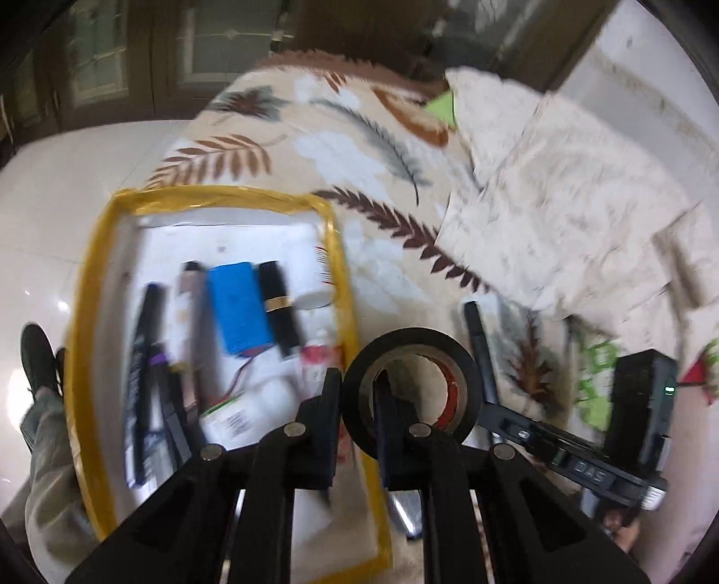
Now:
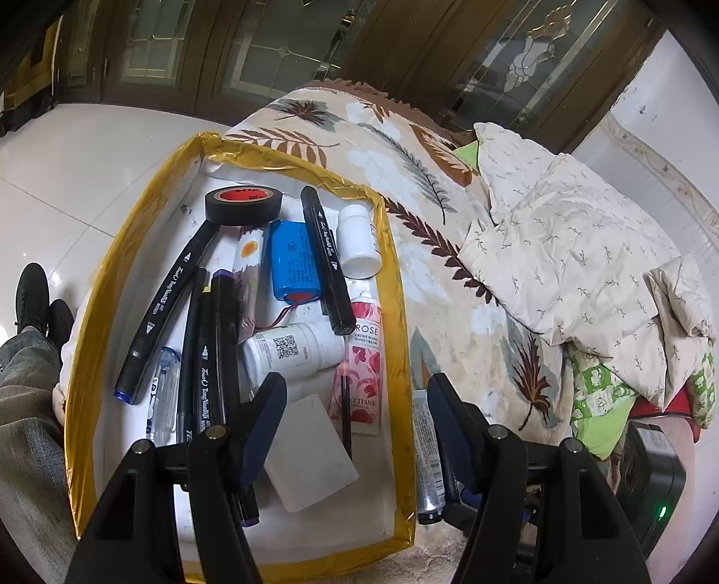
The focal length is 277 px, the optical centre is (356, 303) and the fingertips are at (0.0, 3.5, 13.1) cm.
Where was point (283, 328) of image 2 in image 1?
[236, 400]
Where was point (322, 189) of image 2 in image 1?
[262, 210]
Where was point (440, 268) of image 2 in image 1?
[415, 264]
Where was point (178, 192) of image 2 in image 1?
[114, 264]
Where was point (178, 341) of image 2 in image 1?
[159, 421]
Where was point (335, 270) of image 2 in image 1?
[283, 315]
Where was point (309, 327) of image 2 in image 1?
[260, 391]
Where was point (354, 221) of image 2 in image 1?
[297, 247]
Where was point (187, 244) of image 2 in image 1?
[136, 322]
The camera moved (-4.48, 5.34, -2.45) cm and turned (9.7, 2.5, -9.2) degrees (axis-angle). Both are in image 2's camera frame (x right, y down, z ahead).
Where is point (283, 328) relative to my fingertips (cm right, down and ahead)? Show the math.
Match in image 1: (236, 400)
Lens distortion: too large to triangulate
Depth by eye ≈ 15.3 cm
Right of the camera ≈ -4.2 cm
Down from the camera ≈ 1.4 cm
Offset = (right, down, depth) - fingertips = (-4.2, 1.4, 15.3) - (0.0, 3.5, 13.1) = (-4.2, -2.1, 2.2) cm
Between the fingers? no
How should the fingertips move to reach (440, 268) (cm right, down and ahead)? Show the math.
Match in image 1: (415, 264)
Lens distortion: small
With the camera's turn undone = (415, 264) rotated by (-9.7, -2.5, 9.2) degrees = (404, 320)
Shift in y = 320 - 268 = 52 px
Pixels from centre = 320 - 303 = 17 px
Depth = (focal length · move down - pixels from centre · move ahead) / shift = (277 · 5.34 - 17 · (-2.45)) / 52 = (1479.18 - (-41.65)) / 52 = 1520.83 / 52 = 29.2 cm
Right of the camera ≈ 9.2 cm
Down from the camera ≈ -3.8 cm
Offset = (right, down, depth) - fingertips = (9.2, -3.8, 29.2) - (0.0, 3.5, 13.1) = (9.2, -7.3, 16.1) cm
Between the fingers? no
